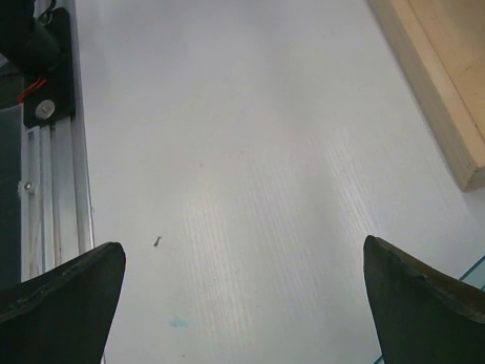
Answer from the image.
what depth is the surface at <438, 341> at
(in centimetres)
8.6 centimetres
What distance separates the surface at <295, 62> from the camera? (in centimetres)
46.6 centimetres
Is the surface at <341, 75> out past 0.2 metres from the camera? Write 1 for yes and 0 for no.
1
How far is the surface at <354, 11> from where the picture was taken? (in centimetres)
47.4 centimetres
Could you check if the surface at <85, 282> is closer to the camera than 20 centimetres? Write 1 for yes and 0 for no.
1
